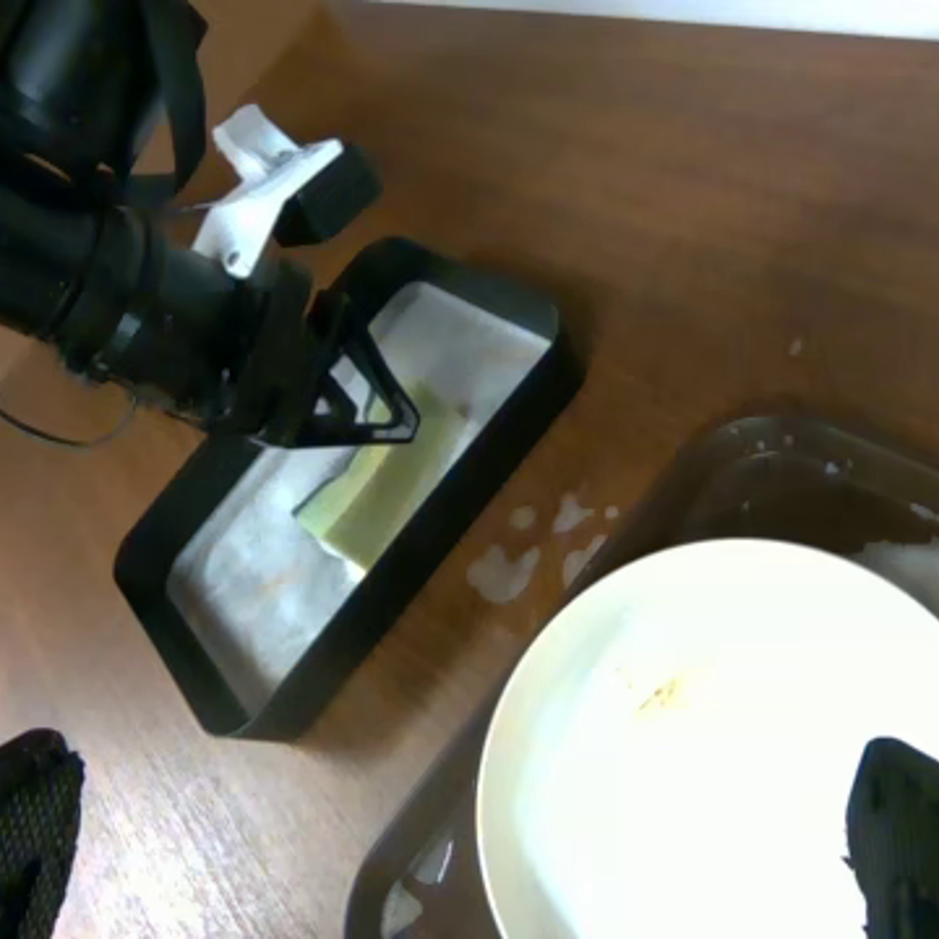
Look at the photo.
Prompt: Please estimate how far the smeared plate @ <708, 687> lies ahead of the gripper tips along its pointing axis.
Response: 19.0 cm

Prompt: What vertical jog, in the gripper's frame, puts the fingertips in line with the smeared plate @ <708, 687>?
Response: down: 14.2 cm

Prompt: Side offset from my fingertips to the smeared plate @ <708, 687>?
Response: right: 9.5 cm

